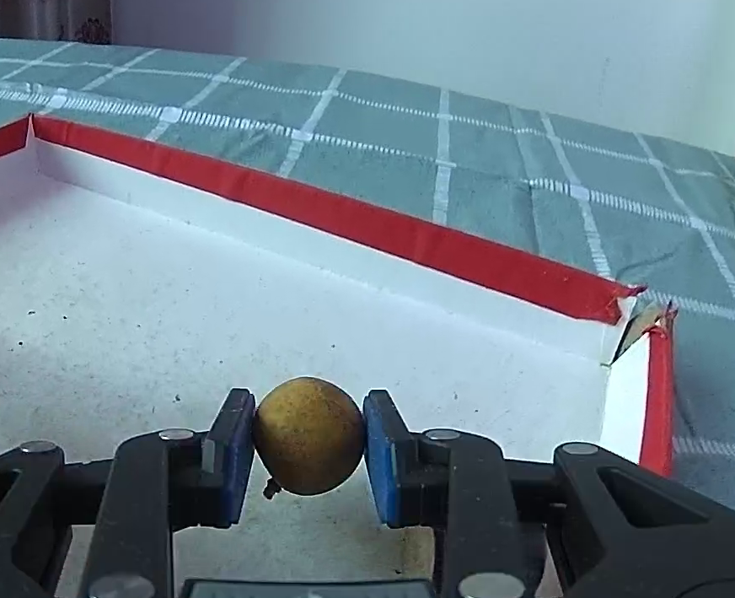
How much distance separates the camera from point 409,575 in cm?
16.4

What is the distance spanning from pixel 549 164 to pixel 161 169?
0.871 feet

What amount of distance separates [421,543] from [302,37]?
1.048 meters

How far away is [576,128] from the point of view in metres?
0.506

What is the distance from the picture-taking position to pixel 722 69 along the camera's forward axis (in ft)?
2.678

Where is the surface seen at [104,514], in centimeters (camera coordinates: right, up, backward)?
(-3.2, -2.7, -7.0)

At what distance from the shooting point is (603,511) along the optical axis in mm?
74

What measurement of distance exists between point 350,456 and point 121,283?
0.155m

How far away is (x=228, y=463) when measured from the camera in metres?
0.100

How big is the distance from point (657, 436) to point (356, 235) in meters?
0.145

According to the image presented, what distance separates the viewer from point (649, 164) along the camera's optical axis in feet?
1.527

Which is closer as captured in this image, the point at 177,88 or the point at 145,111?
the point at 145,111

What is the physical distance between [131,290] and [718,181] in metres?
0.459

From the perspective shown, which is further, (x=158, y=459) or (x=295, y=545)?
(x=295, y=545)

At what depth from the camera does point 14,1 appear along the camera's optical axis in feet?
3.187

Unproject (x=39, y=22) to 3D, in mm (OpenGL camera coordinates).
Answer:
(-639, 540, -1031)

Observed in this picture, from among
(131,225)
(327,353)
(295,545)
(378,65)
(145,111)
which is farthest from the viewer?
(378,65)

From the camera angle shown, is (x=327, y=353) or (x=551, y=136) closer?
(x=327, y=353)

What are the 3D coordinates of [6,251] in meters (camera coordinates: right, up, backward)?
(-0.162, 0.019, -0.250)

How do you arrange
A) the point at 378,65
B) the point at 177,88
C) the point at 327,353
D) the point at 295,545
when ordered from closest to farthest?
the point at 295,545 → the point at 327,353 → the point at 177,88 → the point at 378,65

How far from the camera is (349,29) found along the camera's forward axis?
102.5 centimetres

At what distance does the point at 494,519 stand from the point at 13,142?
316 millimetres

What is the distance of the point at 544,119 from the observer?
51.2 cm
